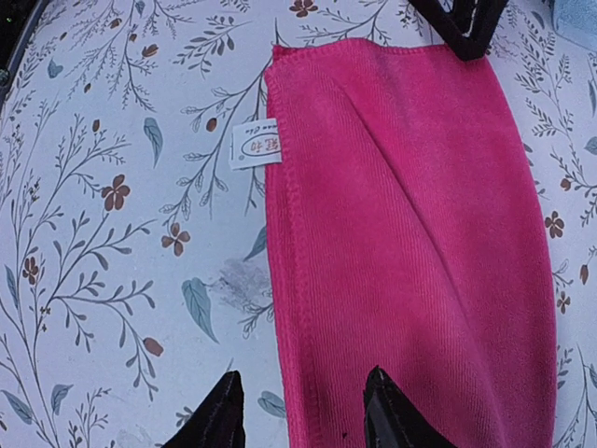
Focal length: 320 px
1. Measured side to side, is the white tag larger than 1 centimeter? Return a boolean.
True
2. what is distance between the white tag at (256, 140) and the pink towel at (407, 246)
8.8 centimeters
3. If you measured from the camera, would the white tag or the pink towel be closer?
The pink towel
